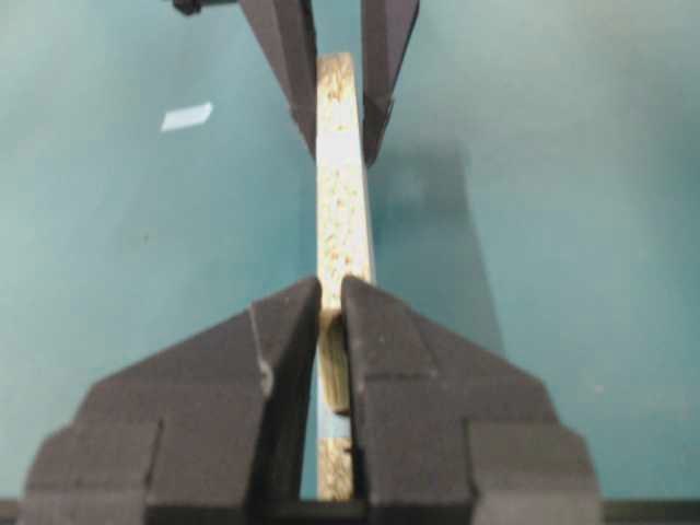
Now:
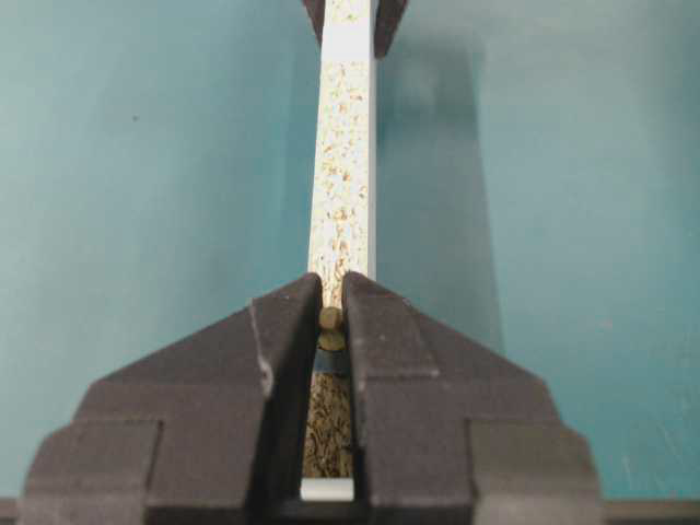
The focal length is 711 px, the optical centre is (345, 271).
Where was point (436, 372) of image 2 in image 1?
on the gripper
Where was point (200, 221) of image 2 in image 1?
hidden
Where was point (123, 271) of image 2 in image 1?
hidden
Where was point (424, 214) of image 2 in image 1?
hidden
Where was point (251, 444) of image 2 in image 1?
on the gripper
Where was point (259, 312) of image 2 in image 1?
on the gripper
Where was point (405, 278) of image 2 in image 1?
hidden
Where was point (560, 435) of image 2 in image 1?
on the gripper
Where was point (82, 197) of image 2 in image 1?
hidden
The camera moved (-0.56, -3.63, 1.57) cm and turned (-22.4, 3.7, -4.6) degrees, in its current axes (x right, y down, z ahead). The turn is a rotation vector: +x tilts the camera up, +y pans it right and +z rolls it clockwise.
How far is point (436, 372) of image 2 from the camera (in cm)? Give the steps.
Match in image 1: it moves with the camera, so can't triangulate
Depth: about 9.3 cm
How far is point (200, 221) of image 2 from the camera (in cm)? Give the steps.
Match in image 1: hidden, so can't triangulate
Depth: about 23.5 cm
